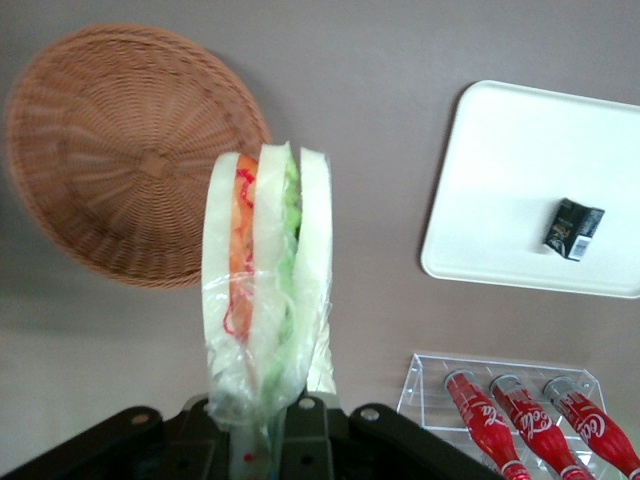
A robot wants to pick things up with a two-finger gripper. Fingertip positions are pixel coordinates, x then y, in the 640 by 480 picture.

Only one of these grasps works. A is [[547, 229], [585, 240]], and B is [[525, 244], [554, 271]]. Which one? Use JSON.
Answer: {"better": "A", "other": "misses"}

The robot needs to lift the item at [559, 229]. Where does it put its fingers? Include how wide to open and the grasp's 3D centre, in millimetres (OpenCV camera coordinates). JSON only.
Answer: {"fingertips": [[556, 258], [582, 197]], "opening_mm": 89, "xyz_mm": [339, -23, 529]}

